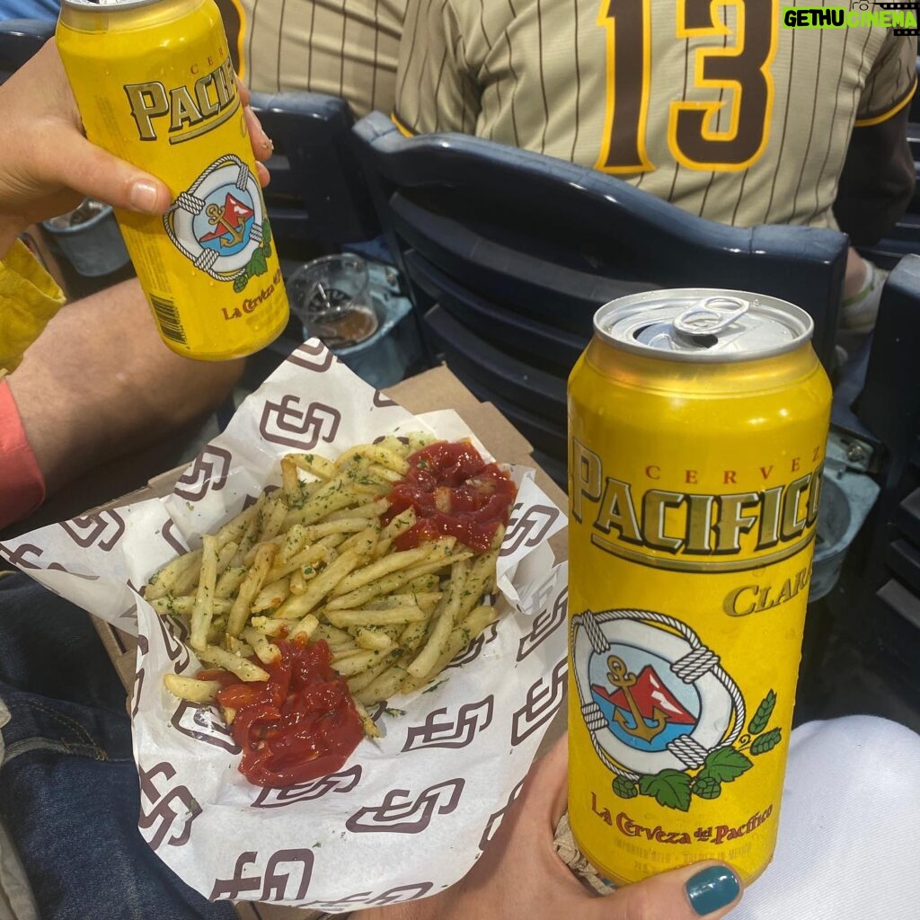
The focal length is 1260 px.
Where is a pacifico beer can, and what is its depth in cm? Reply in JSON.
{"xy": [688, 574], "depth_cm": 35.6}
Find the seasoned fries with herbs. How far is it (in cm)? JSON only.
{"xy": [346, 569], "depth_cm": 57.9}
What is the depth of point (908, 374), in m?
0.559
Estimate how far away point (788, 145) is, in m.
0.617
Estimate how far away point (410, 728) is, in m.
0.553
